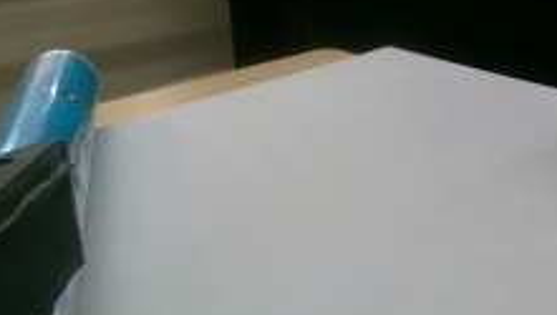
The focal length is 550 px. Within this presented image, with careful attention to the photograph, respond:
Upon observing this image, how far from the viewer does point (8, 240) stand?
0.237ft

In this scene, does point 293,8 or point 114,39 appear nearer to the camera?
point 293,8

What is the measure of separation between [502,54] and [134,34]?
3.823 feet

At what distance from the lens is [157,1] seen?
1.75 meters

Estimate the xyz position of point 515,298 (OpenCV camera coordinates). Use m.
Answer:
(0.116, 0.069, 0.271)

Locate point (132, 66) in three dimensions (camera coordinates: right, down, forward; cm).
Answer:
(-47.1, -29.4, 175.5)

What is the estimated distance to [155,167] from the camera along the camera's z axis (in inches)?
15.28

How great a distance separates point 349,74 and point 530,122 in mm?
193

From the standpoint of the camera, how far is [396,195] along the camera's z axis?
1.174 ft

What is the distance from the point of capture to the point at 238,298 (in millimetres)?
267

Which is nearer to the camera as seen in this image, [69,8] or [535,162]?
[535,162]

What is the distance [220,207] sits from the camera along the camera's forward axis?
0.34 metres

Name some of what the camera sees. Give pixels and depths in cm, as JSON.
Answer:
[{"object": "roll", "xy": [49, 114], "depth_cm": 32.9}]

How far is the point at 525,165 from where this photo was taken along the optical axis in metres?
0.40

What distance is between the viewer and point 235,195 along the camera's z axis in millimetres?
354

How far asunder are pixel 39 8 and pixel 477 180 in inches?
55.78

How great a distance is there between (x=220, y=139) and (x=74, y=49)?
131.7 centimetres

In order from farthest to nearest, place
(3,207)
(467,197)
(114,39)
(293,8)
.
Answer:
1. (114,39)
2. (293,8)
3. (467,197)
4. (3,207)
